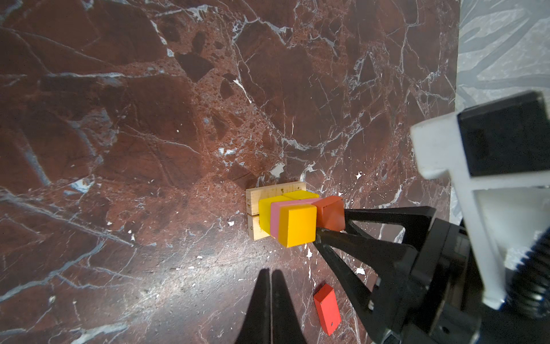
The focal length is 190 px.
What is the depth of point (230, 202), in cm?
20.6
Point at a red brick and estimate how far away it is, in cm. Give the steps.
Pixel: (327, 310)
Edge pixels: (317, 312), (338, 306)
Size in pixels = sqrt((338 - 317)^2 + (312 - 306)^2) = 22 px
True size: about 3.3 cm
Distance = focal length * true size / size in pixels = 190 * 3.3 / 22 = 28.5 cm
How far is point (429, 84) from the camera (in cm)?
42.4
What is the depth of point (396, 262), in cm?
11.0
